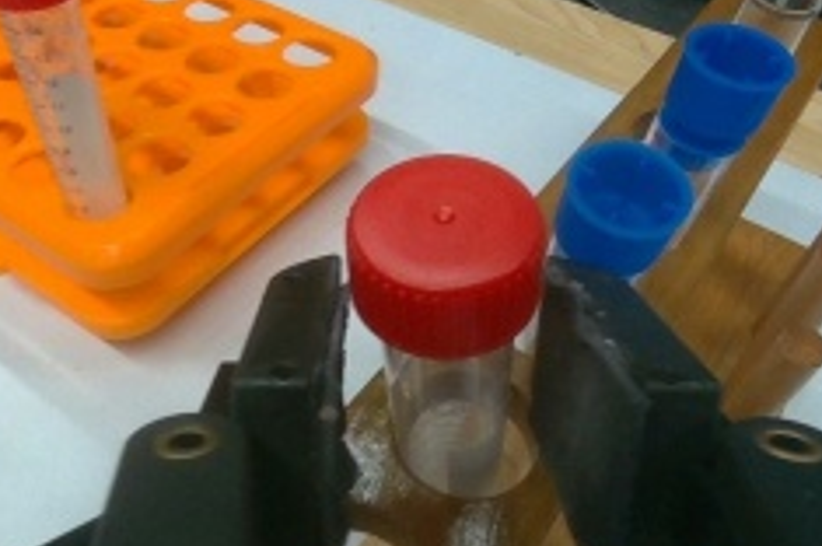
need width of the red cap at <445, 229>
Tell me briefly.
Best guess: 17 mm.

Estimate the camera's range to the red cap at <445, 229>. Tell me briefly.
Somewhere near 66 mm.

